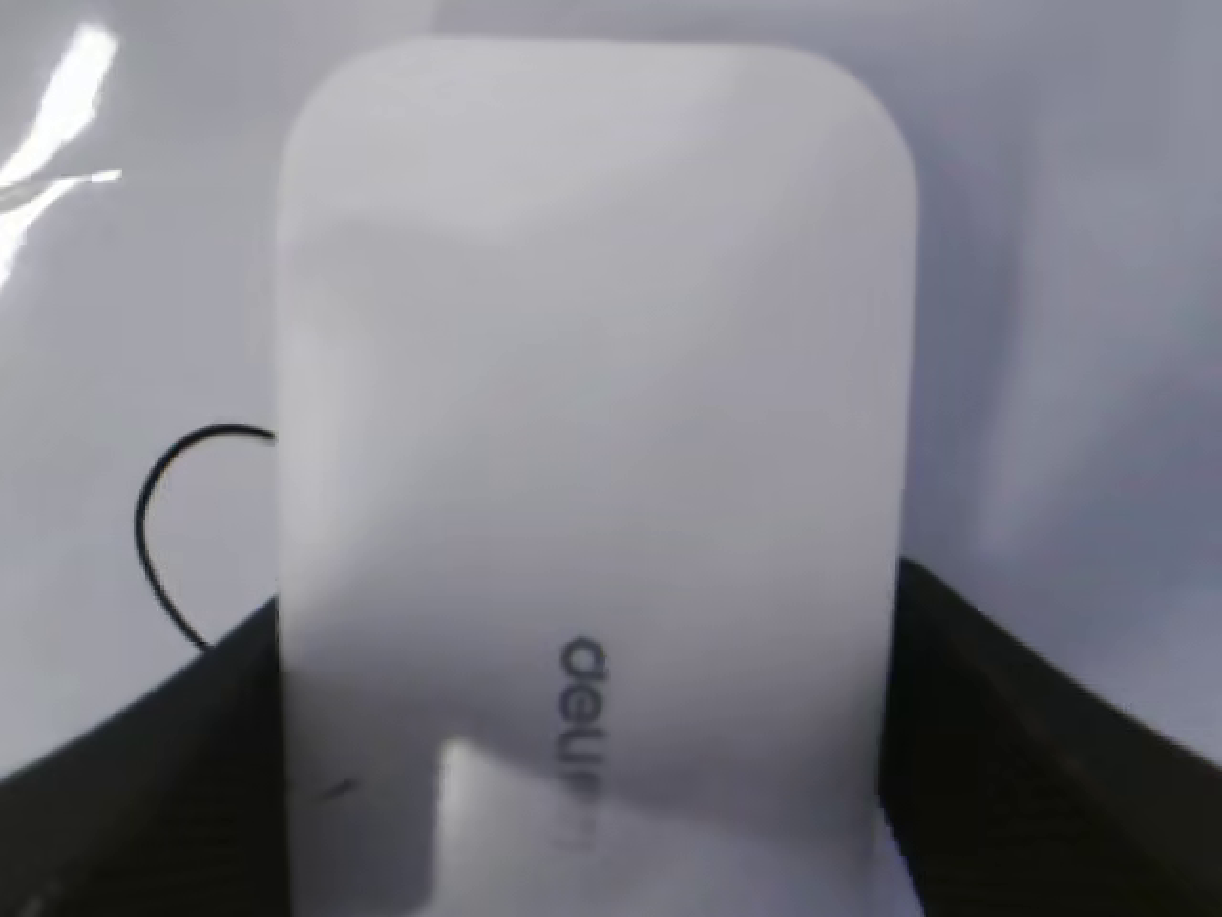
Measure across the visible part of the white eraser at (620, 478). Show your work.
Actual size ≈ 6.3 cm
Endpoints: (281, 478), (902, 478)
Apparent size = 902 - 281 = 621 px
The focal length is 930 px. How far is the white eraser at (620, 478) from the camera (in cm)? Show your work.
Depth = focal length × actual size / apparent size = 930 × 6.3 / 621 = 9.4 cm
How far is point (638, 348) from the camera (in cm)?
9.2
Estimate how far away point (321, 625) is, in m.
0.095
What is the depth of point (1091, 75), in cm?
13.6
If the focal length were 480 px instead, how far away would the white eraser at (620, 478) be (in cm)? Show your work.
Depth = focal length × actual size / apparent size = 480 × 6.3 / 621 = 4.9 cm
